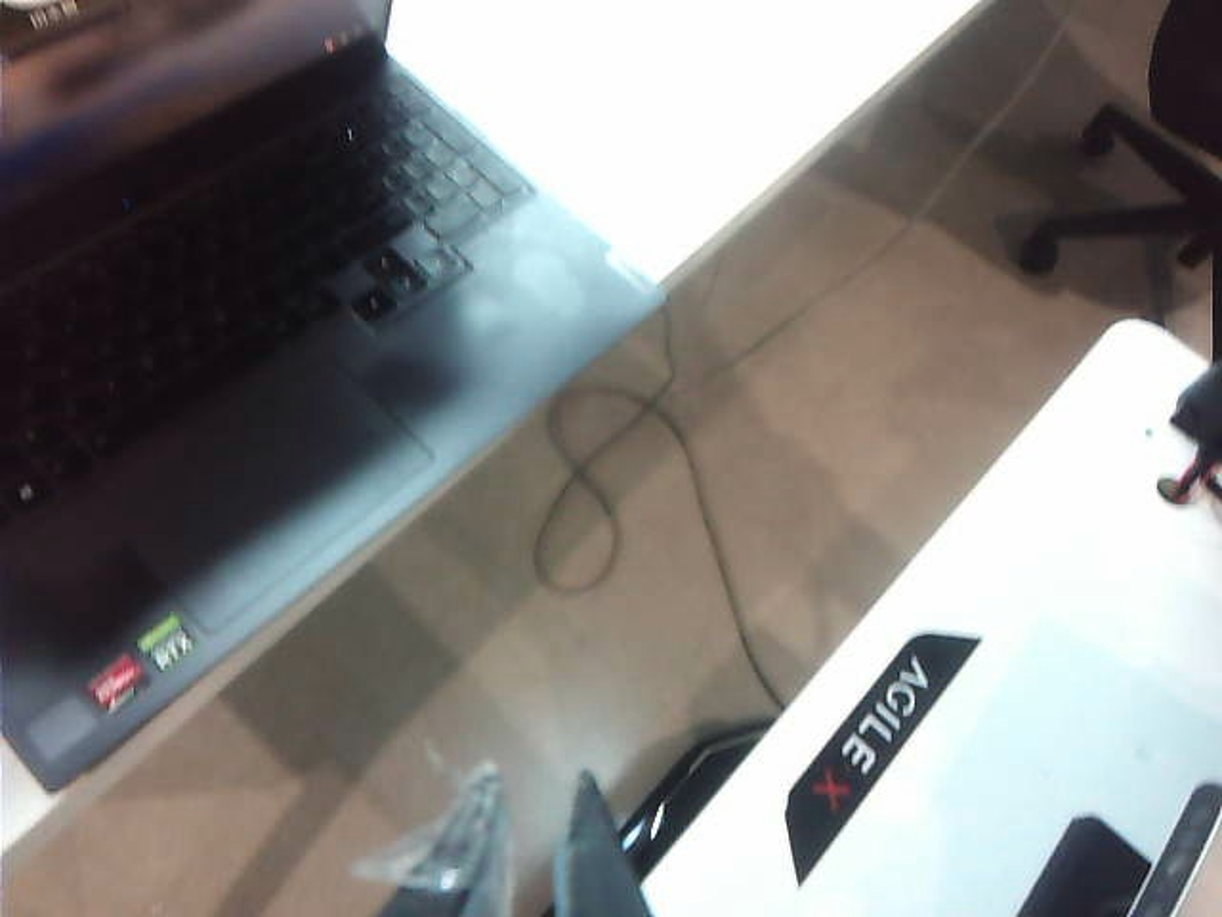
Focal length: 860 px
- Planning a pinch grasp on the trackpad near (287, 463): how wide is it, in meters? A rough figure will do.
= 0.12
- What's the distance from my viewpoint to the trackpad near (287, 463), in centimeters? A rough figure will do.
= 39
